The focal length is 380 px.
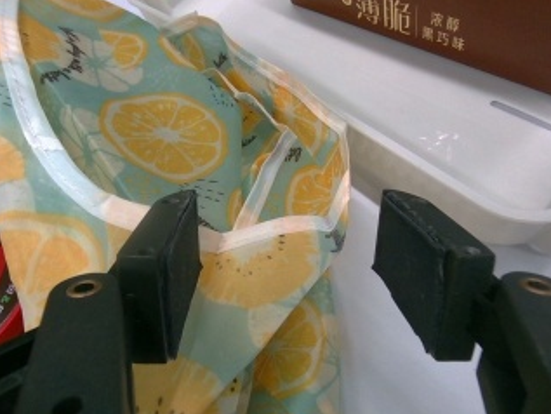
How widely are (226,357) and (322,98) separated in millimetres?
170

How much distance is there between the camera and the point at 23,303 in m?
0.084

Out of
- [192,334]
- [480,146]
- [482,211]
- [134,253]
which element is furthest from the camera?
[480,146]

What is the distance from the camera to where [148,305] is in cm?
6.9

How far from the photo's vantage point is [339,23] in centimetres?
24.7

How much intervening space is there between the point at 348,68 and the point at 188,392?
0.199 metres

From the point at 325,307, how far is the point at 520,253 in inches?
3.41

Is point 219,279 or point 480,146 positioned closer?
point 219,279

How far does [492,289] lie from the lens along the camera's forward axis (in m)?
0.072

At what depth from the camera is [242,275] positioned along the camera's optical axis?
0.097m

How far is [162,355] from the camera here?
72 mm

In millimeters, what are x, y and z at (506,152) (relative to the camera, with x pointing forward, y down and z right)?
(180, -26, 109)

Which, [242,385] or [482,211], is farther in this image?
[482,211]

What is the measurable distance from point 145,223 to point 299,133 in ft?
0.336

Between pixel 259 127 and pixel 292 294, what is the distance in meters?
0.096

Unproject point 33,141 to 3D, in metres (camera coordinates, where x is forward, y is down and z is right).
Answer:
(0.112, -0.020, -0.073)

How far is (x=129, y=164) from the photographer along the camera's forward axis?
0.135 meters

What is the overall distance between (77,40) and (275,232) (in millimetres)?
138

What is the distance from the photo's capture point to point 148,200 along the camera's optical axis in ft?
0.388

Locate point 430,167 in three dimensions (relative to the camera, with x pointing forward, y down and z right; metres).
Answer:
(0.149, -0.015, 0.060)

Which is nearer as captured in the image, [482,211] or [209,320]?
[209,320]

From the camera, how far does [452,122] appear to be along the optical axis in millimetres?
195

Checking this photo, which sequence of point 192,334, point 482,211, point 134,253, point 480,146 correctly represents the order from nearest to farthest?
point 134,253 < point 192,334 < point 482,211 < point 480,146
